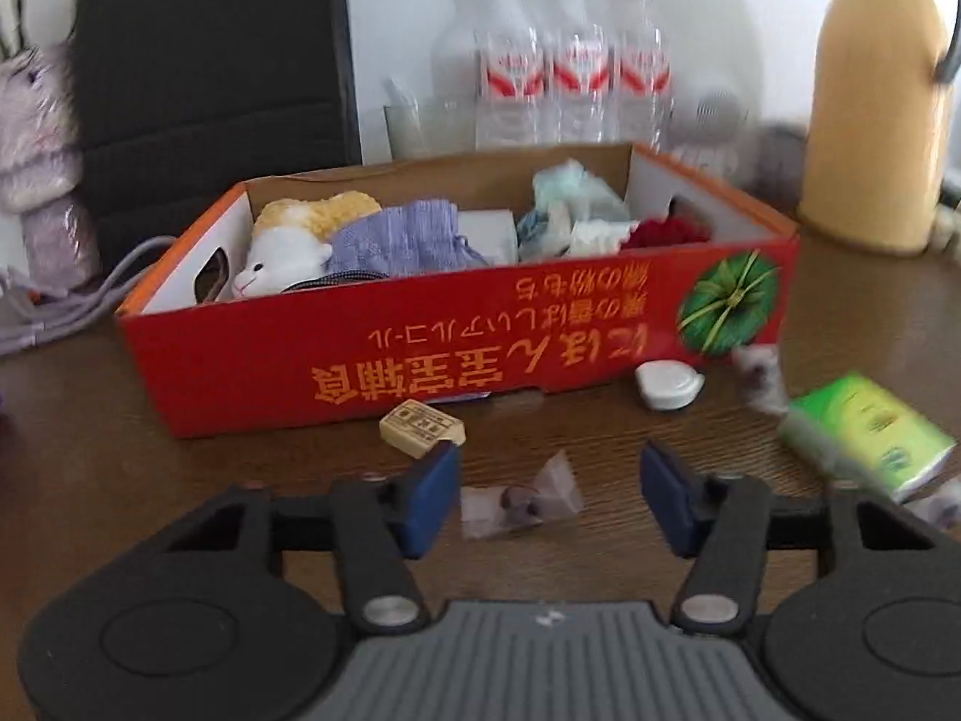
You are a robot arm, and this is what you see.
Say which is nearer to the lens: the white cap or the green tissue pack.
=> green tissue pack
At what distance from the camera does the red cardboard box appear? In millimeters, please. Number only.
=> 230
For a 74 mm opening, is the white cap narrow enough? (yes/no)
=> Yes
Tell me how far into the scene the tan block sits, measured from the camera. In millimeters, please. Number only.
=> 220
